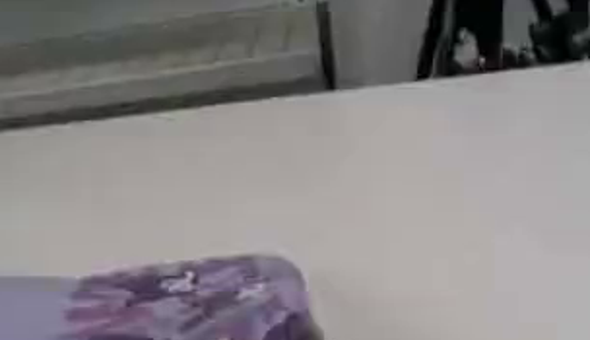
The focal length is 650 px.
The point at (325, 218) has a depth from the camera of 414 mm.
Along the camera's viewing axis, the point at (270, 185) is 469 mm out.
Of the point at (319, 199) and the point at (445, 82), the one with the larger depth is the point at (445, 82).
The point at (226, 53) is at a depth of 1103 mm.
